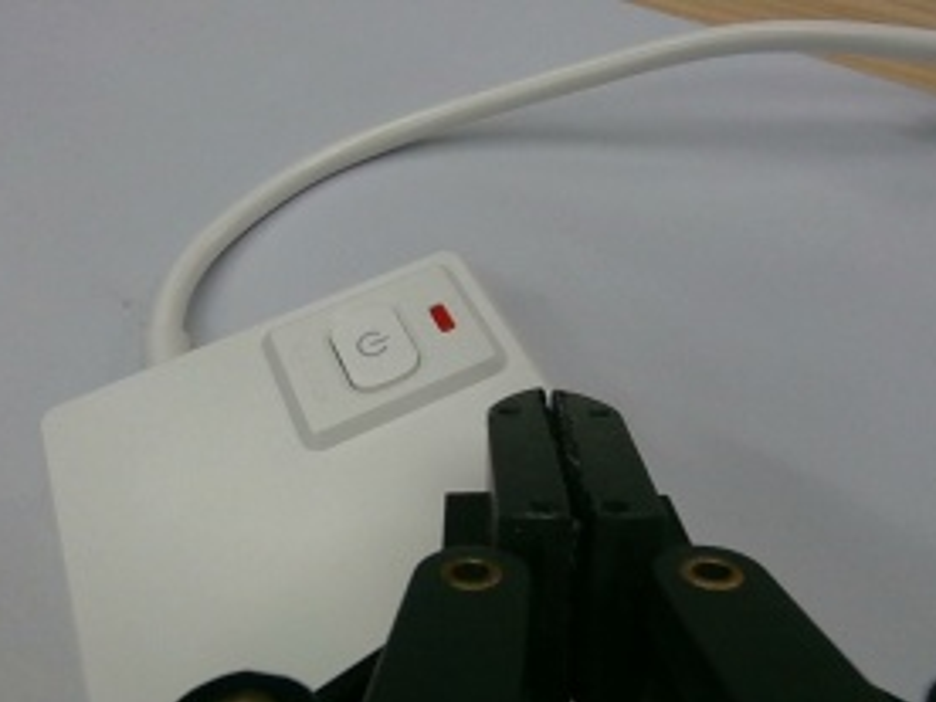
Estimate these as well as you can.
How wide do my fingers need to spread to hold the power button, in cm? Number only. 1.3
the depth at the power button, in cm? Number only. 13.2
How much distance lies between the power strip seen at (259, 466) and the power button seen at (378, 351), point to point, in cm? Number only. 2.9
